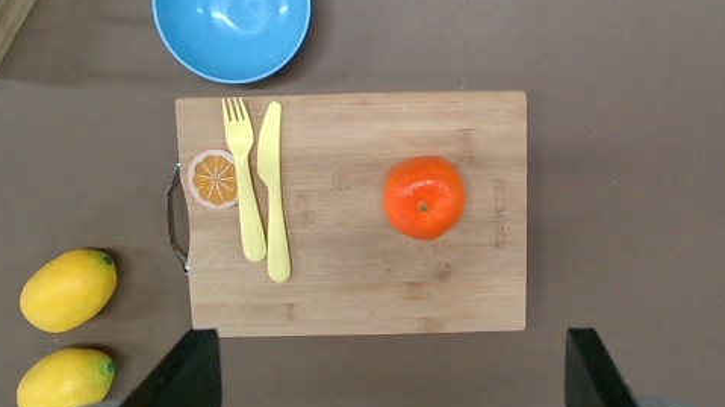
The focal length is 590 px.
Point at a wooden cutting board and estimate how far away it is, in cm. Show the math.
Pixel: (364, 279)
Edges: (190, 216), (526, 211)
Span in pixels = √((526 - 190)² + (216 - 211)²) = 336 px
Physical span ≈ 32.2 cm
Depth = focal length × physical span / span in pixels = 590 × 32.2 / 336 = 56.5 cm
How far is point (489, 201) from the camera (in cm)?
56.1
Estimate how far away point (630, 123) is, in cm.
56.9
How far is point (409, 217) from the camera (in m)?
0.503
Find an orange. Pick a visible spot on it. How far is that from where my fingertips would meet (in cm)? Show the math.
Where the fingertips would meet: at (394, 341), depth ≈ 16.4 cm
Orange: at (424, 197), depth ≈ 50.0 cm
Ahead = object depth - fingertip depth = 50.0 - 16.4 = 33.6 cm
Right of the fingertips ≈ 0.4 cm
Down from the fingertips ≈ 0.4 cm
Straight-line distance = √(ahead² + right² + down²) = √(33.6² + 0.4² + 0.4²) = 33.6 cm
